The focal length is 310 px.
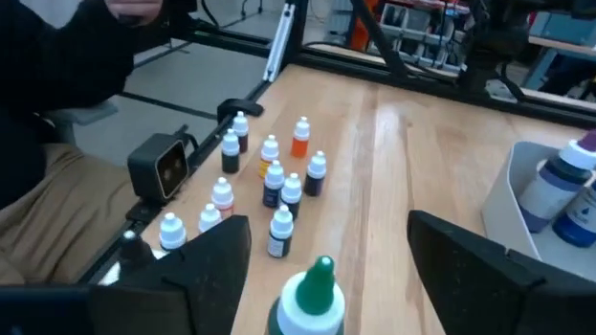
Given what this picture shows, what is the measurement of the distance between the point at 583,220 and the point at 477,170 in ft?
0.410

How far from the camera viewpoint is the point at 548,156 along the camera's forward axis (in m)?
0.299

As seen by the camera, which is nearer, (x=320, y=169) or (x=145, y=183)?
(x=145, y=183)

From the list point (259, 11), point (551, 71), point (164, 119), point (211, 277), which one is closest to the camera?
point (211, 277)

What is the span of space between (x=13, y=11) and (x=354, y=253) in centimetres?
66.2

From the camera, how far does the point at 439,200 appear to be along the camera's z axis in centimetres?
34.3

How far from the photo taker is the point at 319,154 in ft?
0.977

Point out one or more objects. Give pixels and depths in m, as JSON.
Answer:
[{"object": "dark sleeve", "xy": [51, 73], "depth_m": 0.559}]

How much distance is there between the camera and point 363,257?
0.266 meters

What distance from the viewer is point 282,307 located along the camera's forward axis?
4.91 inches

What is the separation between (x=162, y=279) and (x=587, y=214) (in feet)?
1.249

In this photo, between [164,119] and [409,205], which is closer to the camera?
[409,205]

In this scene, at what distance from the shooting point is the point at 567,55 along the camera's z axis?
194.5 centimetres

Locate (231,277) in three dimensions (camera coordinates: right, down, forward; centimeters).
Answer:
(-1.8, 3.0, 8.4)

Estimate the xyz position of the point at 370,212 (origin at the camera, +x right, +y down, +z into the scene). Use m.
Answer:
(0.073, 0.046, 0.312)

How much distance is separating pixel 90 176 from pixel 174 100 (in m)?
1.673

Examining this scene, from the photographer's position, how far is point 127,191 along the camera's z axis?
1.882 feet

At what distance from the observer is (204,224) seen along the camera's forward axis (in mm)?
226
